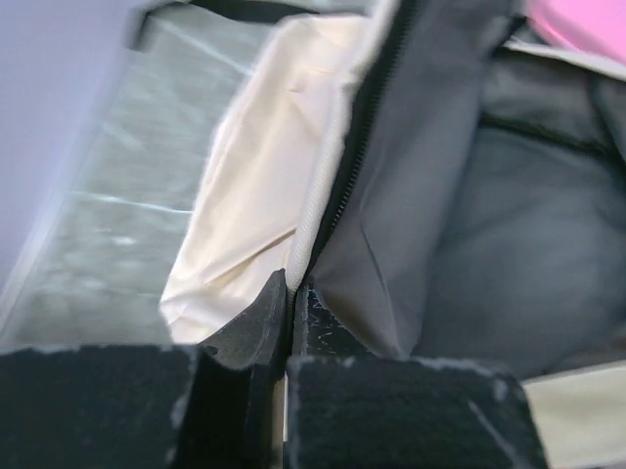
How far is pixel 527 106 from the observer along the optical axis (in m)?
0.326

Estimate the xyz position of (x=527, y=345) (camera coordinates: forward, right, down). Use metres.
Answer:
(0.286, 0.163, 0.082)

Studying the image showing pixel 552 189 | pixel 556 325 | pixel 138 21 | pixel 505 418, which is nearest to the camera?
pixel 505 418

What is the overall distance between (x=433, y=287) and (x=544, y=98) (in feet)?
0.611

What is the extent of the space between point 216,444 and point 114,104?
522 millimetres

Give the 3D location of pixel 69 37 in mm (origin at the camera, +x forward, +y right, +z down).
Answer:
(429, -274, -226)

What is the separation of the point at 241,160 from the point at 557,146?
28.6 centimetres

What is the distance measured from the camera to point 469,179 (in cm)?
33.7

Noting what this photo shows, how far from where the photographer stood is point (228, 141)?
36.3 centimetres

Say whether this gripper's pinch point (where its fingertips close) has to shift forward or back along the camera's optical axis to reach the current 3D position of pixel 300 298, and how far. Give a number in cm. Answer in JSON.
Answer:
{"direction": "back", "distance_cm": 3.5}

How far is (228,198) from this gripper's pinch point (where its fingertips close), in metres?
0.228

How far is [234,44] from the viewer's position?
45.3 cm

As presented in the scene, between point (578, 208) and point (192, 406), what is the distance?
368 millimetres

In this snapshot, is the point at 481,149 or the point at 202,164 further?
the point at 202,164

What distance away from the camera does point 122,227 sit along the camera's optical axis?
0.439 m

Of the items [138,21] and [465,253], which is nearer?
[465,253]

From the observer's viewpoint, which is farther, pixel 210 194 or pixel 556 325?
pixel 210 194

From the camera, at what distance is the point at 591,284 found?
0.294 metres

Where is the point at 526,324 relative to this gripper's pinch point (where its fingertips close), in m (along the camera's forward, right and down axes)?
(0.142, 0.171, 0.050)

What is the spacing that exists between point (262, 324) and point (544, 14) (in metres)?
0.416

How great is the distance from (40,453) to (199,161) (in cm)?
43.1

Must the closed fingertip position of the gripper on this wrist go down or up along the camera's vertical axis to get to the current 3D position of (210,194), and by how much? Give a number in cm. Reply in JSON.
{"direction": "up", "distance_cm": 5.7}

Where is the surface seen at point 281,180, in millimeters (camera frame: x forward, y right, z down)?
(361, -29, -53)

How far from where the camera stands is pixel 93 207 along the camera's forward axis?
45.2cm

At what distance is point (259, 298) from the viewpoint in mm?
114

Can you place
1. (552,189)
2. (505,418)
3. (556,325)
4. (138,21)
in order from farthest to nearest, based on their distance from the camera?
(138,21) > (552,189) > (556,325) > (505,418)

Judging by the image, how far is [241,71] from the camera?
444 mm
